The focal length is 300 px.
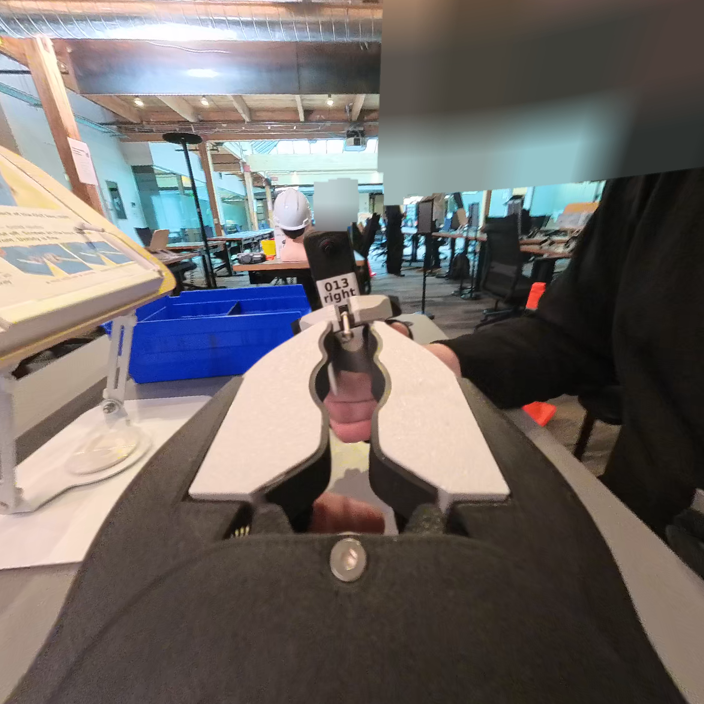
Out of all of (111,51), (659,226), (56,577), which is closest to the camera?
(56,577)

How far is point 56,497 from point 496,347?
0.46m

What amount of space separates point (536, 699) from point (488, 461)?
3.8cm

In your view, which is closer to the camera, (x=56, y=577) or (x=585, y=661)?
(x=585, y=661)

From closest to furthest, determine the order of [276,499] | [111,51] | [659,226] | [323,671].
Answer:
[323,671], [276,499], [659,226], [111,51]

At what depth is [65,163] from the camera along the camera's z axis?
3.33m

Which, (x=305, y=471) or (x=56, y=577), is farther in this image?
(x=56, y=577)

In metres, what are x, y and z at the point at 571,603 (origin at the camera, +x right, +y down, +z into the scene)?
(0.034, 0.040, 0.048)

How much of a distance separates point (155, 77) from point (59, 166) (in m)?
2.76

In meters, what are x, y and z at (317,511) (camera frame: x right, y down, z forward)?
(-0.026, 0.119, 0.225)

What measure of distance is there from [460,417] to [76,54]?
17.935ft

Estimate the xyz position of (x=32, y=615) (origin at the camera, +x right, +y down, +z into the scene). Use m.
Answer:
(-0.204, 0.169, 0.194)

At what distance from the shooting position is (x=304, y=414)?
81 mm

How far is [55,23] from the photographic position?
2.66m

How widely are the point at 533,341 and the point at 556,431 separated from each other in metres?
1.48

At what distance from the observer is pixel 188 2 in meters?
2.67

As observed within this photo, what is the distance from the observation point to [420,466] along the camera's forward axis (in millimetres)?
68

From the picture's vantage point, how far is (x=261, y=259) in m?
1.68

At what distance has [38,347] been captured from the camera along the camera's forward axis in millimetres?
209

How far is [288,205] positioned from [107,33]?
3069mm

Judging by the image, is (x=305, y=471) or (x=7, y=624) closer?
(x=305, y=471)

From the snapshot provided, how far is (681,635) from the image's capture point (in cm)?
17.5

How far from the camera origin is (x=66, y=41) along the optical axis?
3230 mm
